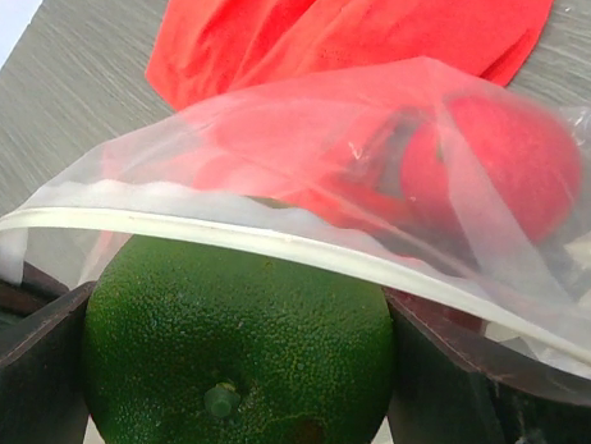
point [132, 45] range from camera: 44 centimetres
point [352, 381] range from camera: 10 centimetres
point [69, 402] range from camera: 11 centimetres
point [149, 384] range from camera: 10 centimetres
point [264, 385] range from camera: 10 centimetres
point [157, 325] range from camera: 10 centimetres
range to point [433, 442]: 10 centimetres
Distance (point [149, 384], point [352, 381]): 4 centimetres
